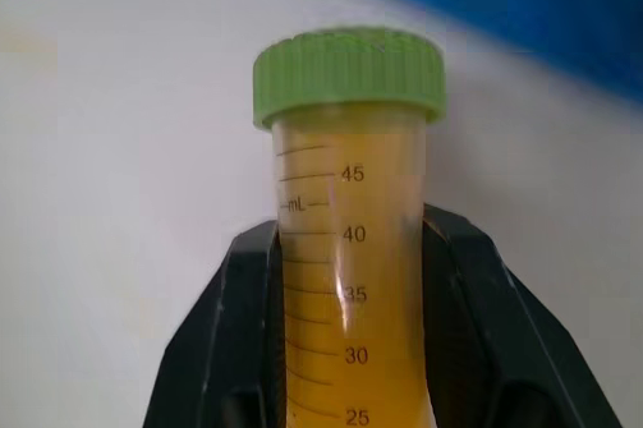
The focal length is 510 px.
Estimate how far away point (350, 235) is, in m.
0.080
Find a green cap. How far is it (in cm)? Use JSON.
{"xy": [352, 64], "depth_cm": 7.8}
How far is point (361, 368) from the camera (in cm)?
8.0
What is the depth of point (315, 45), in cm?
7.8
